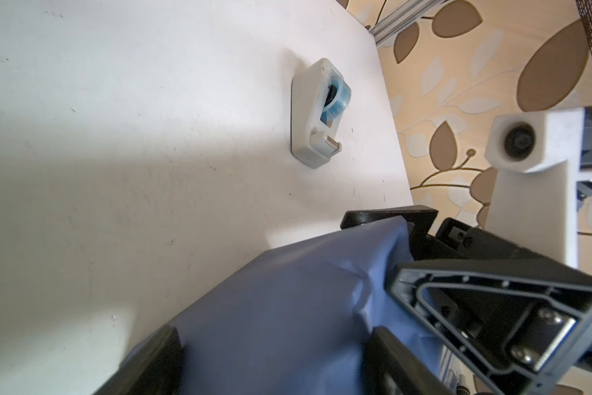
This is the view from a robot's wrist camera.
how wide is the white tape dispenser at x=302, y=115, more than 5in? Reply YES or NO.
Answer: NO
